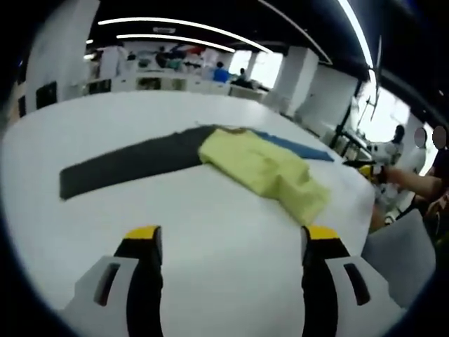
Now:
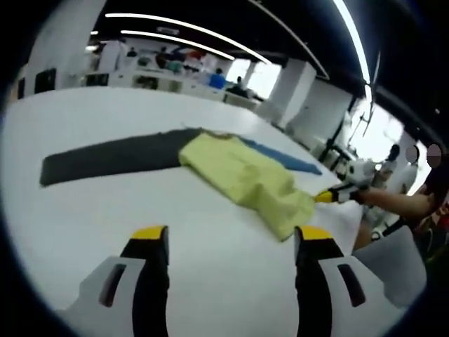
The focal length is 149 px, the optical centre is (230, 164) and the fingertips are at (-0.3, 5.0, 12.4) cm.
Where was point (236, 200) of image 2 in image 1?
[259, 192]
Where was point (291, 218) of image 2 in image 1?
[310, 206]
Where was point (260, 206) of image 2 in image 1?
[282, 196]
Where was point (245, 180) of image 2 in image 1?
[266, 172]
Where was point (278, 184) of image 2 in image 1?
[295, 174]
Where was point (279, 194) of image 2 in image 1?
[298, 184]
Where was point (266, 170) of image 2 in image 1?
[283, 161]
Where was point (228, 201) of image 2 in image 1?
[251, 194]
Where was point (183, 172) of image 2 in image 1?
[205, 170]
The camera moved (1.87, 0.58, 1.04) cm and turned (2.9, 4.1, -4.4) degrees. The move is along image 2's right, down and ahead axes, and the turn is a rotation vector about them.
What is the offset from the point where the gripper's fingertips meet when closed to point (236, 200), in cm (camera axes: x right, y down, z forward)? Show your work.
In image 1: (259, 192)
Lens distortion: small
Corrected for the turn = (259, 192) rotated by (-2.9, -4.1, 4.4) degrees = (246, 201)
Shift in x = 246 − 236 = 10 px
Pixels from centre = 246 − 230 = 16 px
Depth = (focal length × move right − pixels from centre × move ahead) / shift = (149 × 1.87 − 16 × 1.04) / 10 = (278.63 − 16.64) / 10 = 261.99 / 10 = 26.2 cm
Right of the camera = (x − centre x) × depth / focal length = (236 − 230) × 26.2 / 149 = 1.1 cm
Down from the camera = (y − centre y) × depth / focal length = (200 − 164) × 26.2 / 149 = 6.3 cm
Offset = (right, down, depth) − fingertips = (1.1, 6.3, 26.2) − (-0.3, 5.0, 12.4) = (1.4, 1.3, 13.8) cm
Between the fingers? no
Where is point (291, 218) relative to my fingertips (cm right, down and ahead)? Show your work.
In image 1: (310, 206)
Lens distortion: too large to triangulate
Estimated depth ≈ 26.6 cm
Right of the camera ≈ 12.2 cm
Down from the camera ≈ 10.7 cm
Offset = (right, down, depth) − fingertips = (12.2, 10.7, 26.6) − (-0.3, 5.0, 12.4) = (12.5, 5.7, 14.2) cm
Between the fingers? no
